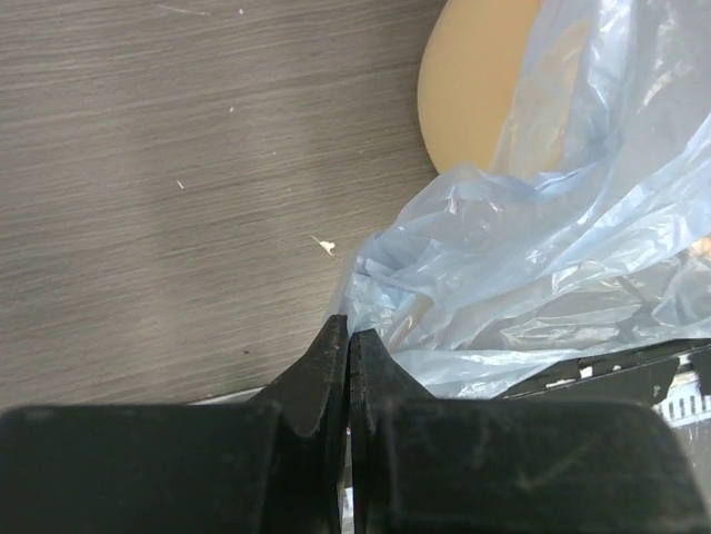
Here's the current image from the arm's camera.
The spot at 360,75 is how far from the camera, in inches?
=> Somewhere near 15 in.
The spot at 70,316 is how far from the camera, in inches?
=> Somewhere near 14 in.
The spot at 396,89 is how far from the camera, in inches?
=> Somewhere near 15 in.
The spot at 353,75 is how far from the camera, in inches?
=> Somewhere near 15 in.
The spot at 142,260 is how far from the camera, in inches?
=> Somewhere near 15 in.
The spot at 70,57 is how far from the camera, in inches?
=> Somewhere near 14 in.
